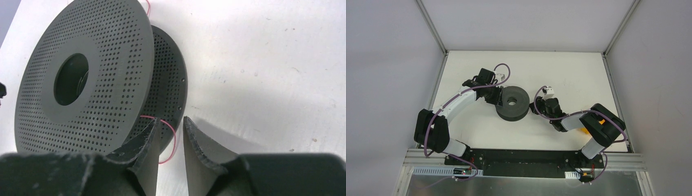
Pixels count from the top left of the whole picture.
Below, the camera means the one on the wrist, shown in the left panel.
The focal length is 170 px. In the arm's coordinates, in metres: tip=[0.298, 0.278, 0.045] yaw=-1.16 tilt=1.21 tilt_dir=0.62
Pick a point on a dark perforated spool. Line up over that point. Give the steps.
Dark perforated spool: at (102, 69)
Spot straight below the gripper: (169, 117)
Error right in the picture ≈ -0.048 m
Error up in the picture ≈ 0.040 m
Picture right, in the arm's axes = (cos(yaw), sin(yaw)) = (cos(-1.16), sin(-1.16)) = (0.399, -0.917)
Picture up, in the arm's axes = (-sin(yaw), cos(yaw)) = (0.917, 0.399)
Move = error right · picture right + error up · picture up = -0.048 · (0.399, -0.917) + 0.040 · (0.917, 0.399) = (0.018, 0.060) m
New position = tip + move = (0.298, 0.278) + (0.018, 0.060) = (0.316, 0.338) m
Distance to move = √(0.018² + 0.060²) = 0.063 m
Lined up already (within 0.02 m)? 0.063 ≥ 0.02, so no
